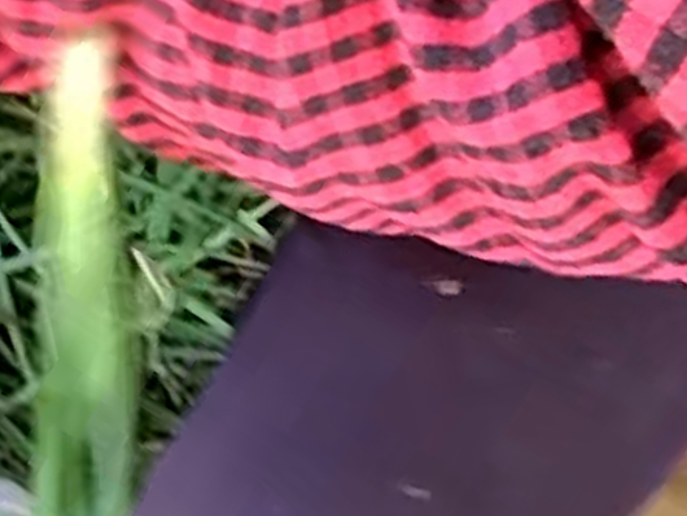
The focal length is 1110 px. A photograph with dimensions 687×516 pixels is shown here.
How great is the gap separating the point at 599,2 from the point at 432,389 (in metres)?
0.13

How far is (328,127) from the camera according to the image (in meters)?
0.26

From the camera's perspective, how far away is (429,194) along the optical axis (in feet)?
0.87

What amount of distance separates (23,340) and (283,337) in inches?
13.83

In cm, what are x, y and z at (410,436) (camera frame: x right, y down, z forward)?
(1.6, 4.3, 27.5)

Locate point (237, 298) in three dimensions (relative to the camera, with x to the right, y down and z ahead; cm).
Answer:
(-6.5, 2.5, 68.1)

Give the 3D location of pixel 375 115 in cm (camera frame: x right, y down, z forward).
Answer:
(0.7, -3.2, 25.4)

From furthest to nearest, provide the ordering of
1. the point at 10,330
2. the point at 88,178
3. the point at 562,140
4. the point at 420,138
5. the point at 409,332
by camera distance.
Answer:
the point at 10,330
the point at 88,178
the point at 409,332
the point at 420,138
the point at 562,140

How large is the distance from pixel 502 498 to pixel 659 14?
14.4 centimetres

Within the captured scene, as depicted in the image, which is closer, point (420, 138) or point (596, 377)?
point (420, 138)

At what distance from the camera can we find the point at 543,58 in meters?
0.20

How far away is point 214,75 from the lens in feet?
0.90

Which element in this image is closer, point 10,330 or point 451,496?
point 451,496

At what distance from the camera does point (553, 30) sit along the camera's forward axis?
0.20 meters

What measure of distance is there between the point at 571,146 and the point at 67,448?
262 millimetres

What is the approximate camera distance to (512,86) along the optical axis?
21.2cm

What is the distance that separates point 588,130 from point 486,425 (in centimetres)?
9.8

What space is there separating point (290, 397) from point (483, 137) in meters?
0.09

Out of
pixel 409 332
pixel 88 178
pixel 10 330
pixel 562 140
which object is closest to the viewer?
pixel 562 140

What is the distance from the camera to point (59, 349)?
37.4 cm

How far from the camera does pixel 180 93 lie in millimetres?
297

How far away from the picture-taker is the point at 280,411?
0.917ft

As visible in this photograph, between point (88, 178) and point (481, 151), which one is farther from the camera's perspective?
point (88, 178)
